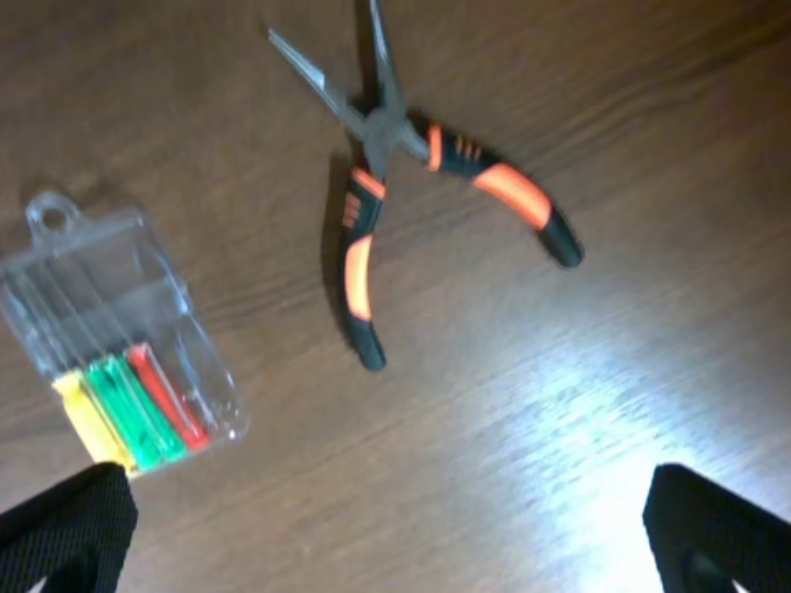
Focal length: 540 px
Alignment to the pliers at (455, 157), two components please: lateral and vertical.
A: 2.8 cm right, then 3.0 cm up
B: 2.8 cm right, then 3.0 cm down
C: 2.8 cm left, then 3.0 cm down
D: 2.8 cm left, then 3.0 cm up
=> A
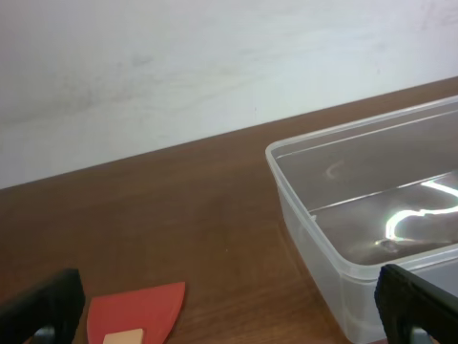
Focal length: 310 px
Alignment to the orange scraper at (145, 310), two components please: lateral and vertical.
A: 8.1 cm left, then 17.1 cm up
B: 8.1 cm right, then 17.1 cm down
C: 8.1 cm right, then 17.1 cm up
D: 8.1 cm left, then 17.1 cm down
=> D
